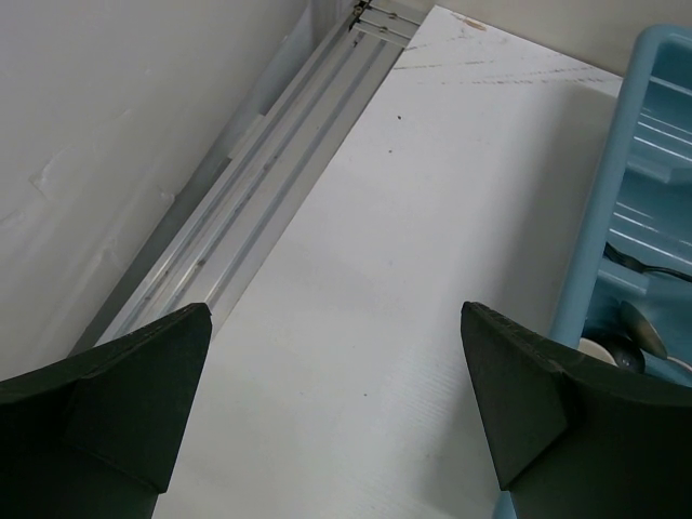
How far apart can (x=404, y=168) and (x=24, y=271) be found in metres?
0.341

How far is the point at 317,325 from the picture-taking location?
0.363m

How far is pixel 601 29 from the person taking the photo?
47.0 cm

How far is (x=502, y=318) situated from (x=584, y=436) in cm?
5.1

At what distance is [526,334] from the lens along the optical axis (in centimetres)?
10.7

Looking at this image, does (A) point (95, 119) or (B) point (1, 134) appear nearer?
(B) point (1, 134)

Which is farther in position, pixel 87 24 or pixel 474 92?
pixel 474 92

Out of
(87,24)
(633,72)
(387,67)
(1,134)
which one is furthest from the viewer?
(387,67)

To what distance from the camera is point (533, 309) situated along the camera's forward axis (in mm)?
378

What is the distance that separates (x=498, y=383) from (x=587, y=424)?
4.2 centimetres

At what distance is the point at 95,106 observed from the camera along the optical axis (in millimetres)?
318

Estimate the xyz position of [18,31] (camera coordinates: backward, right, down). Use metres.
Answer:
(-0.245, -0.193, -0.136)

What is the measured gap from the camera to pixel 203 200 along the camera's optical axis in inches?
17.13

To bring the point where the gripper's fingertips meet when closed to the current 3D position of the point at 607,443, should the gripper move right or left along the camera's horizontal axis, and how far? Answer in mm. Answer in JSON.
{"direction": "right", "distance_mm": 46}

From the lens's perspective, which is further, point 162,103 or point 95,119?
point 162,103

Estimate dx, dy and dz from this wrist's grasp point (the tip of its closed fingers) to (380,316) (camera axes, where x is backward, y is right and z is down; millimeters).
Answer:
(-220, 33, 28)

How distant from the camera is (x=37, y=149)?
287 mm

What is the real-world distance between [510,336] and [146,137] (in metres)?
0.384

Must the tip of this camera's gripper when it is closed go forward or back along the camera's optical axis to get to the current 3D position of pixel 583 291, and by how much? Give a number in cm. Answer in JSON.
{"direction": "forward", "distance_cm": 13.6}

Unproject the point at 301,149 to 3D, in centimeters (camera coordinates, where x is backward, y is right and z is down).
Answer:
(-45.3, -5.2, -12.4)

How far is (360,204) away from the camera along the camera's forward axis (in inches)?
16.23

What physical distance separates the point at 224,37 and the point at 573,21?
15.29 inches

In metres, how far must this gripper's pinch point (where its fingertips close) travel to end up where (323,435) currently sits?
0.214

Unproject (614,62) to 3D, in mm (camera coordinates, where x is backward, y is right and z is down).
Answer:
(-494, 313, -240)

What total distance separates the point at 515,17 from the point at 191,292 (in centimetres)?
48.3

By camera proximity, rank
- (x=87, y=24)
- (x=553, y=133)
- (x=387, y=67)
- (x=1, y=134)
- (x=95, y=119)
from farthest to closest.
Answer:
1. (x=387, y=67)
2. (x=553, y=133)
3. (x=95, y=119)
4. (x=87, y=24)
5. (x=1, y=134)

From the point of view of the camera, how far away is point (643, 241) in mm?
384
